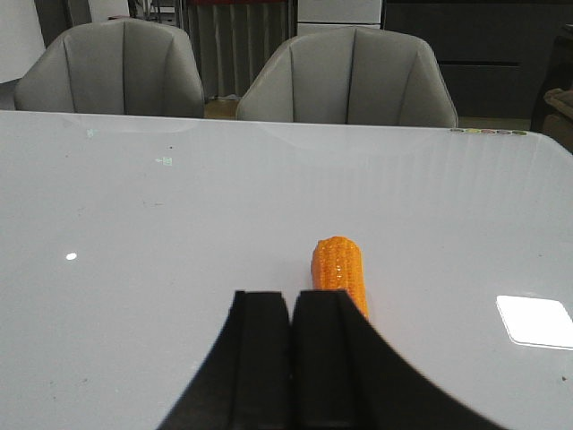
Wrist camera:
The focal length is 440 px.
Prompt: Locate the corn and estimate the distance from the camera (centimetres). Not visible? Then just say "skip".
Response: (x=341, y=271), 37.3 centimetres

